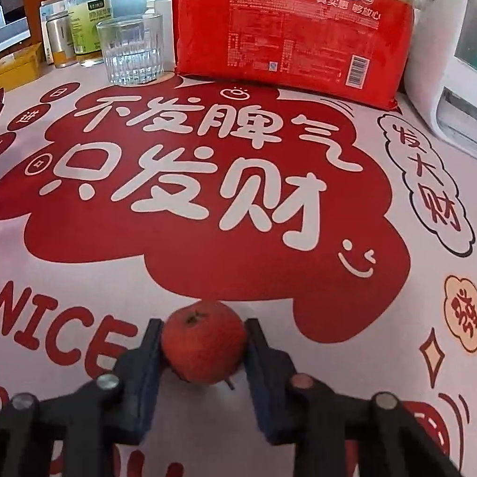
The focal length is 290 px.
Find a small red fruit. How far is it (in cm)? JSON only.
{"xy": [202, 341], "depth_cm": 9.5}
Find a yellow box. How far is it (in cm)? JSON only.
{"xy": [19, 67], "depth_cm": 33.8}
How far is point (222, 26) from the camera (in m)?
0.236
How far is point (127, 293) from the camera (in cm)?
14.0
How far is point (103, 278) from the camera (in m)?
0.145
